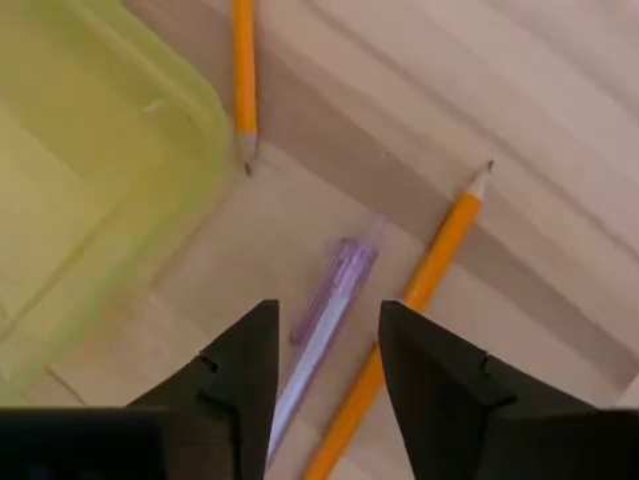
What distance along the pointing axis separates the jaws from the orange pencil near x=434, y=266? 61 mm
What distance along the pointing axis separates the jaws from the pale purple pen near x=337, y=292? 60 mm
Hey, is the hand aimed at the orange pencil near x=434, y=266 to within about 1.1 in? No
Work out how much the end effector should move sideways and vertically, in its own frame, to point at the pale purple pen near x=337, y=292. Right by 7 mm, down by 25 mm
